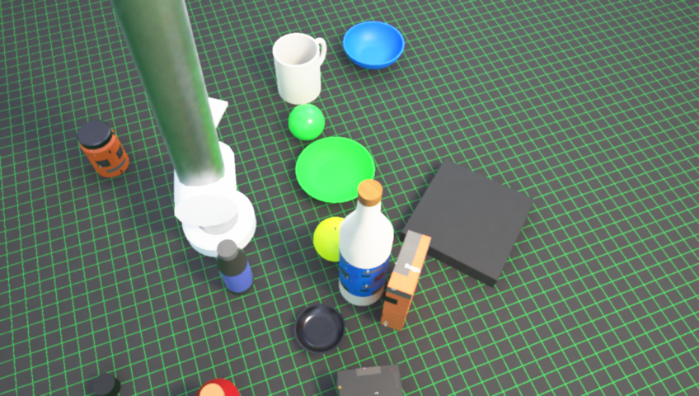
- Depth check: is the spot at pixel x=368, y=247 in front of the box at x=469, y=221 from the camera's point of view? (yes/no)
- Yes
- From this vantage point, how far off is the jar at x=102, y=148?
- 97.6 cm
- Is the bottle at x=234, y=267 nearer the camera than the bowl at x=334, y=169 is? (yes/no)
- Yes
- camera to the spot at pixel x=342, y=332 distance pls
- 88.9 cm
